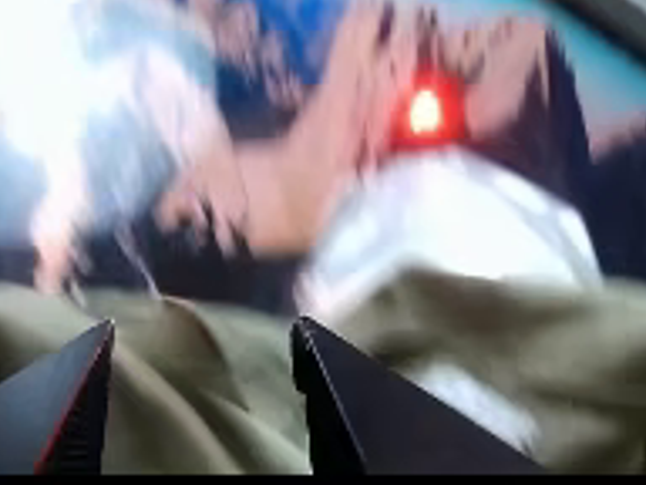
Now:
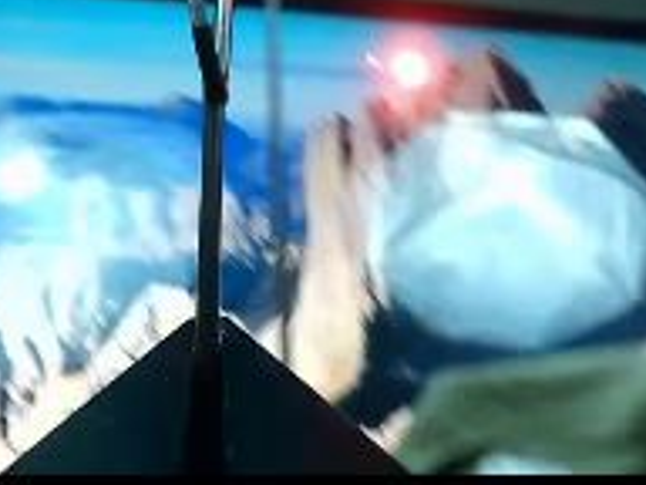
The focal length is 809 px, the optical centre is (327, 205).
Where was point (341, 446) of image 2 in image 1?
on the gripper
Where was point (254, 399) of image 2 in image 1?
on the gripper
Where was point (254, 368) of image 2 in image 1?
on the gripper
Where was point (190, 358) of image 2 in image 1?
on the gripper
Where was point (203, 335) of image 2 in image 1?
on the gripper
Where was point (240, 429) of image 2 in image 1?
on the gripper
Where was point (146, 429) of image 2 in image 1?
on the gripper
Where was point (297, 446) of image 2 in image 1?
on the gripper
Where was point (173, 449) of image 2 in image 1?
on the gripper
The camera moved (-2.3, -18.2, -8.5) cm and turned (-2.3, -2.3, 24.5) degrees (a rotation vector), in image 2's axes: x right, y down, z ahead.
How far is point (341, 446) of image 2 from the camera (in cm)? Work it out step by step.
In image 1: it moves with the camera, so can't triangulate
Depth ≈ 10.6 cm
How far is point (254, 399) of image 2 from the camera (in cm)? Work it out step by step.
In image 1: it moves with the camera, so can't triangulate
Depth ≈ 12.1 cm
